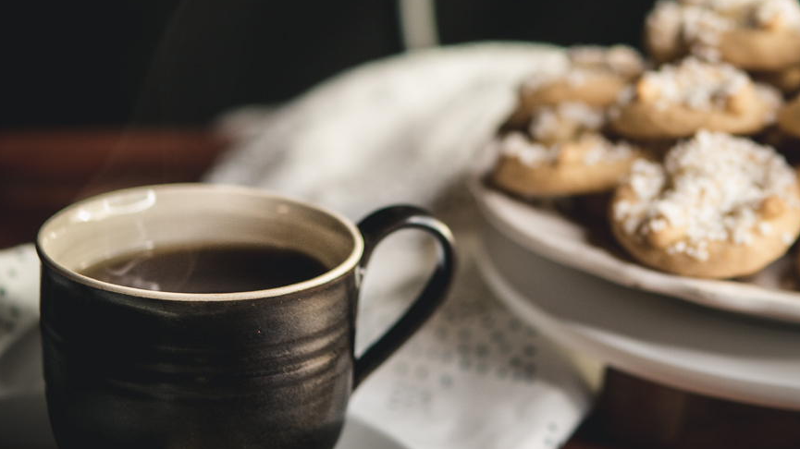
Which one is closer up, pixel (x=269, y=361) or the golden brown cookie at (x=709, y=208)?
Pixel (x=269, y=361).
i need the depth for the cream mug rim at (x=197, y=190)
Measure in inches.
~14.3 inches.
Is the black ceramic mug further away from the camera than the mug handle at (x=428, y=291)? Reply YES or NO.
NO.
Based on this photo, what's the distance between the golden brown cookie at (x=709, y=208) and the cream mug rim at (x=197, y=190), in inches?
~5.8 inches.
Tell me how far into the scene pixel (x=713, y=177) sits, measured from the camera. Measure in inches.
~15.0 inches.
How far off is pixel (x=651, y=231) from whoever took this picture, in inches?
~14.3 inches.
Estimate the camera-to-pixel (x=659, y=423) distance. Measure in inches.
~15.3 inches.
